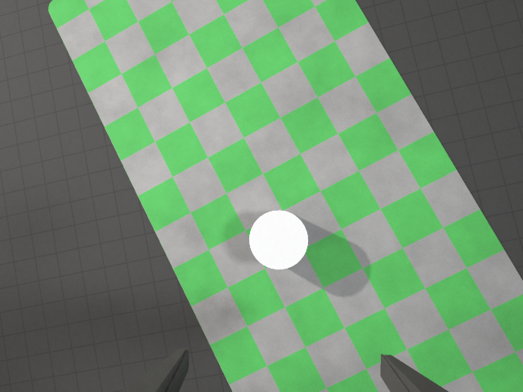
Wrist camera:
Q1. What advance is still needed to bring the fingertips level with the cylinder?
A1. Approximately 70 millimeters

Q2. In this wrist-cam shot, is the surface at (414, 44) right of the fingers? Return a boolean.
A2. True

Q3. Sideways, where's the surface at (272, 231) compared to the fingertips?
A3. Left: 4 millimeters

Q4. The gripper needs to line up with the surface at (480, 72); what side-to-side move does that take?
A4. Right: 165 millimeters

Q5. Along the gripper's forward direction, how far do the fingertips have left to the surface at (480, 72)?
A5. Approximately 102 millimeters

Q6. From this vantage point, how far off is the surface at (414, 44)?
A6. Approximately 247 millimeters

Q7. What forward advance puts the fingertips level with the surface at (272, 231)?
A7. Approximately 71 millimeters

